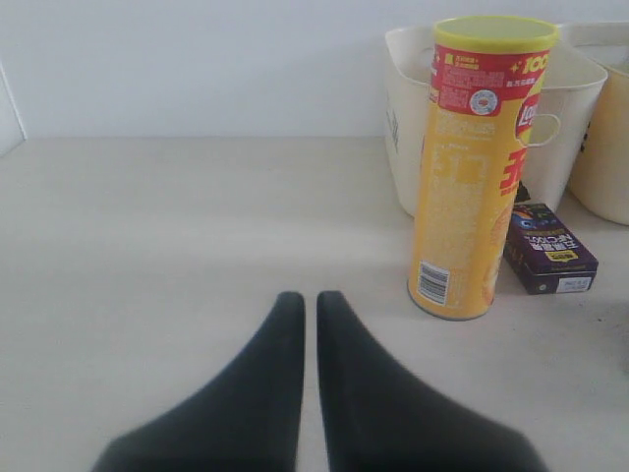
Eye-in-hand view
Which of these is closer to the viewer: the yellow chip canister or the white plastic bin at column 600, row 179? the yellow chip canister
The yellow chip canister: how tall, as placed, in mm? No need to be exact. 204 mm
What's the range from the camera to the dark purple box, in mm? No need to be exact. 375 mm
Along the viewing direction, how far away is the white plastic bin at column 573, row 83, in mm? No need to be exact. 460 mm
